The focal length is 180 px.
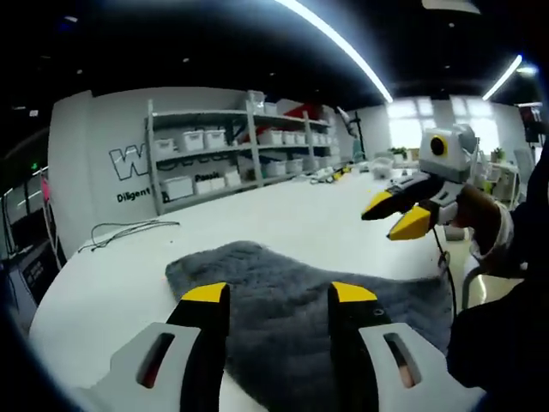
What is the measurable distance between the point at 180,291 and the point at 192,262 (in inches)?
2.46

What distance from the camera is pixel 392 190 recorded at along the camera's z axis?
0.194m

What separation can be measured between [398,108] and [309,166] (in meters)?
3.726

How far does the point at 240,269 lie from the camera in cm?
23.9

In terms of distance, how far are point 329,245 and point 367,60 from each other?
409.0 centimetres

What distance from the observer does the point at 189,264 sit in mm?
256

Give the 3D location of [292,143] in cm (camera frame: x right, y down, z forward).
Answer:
(29.3, -115.4, 331.5)

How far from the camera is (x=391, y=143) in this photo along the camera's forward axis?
14.889ft

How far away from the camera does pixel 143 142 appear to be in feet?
6.610

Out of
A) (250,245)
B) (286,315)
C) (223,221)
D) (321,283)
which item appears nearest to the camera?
(286,315)

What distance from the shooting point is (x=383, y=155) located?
266.9 cm

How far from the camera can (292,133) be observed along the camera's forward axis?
3.323m

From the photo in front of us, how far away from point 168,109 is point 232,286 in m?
3.069

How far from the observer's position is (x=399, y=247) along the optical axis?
0.864 feet

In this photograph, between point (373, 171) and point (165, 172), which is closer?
point (373, 171)

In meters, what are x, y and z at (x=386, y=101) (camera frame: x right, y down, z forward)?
(3.418, -3.229, 4.293)

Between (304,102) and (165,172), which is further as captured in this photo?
(304,102)
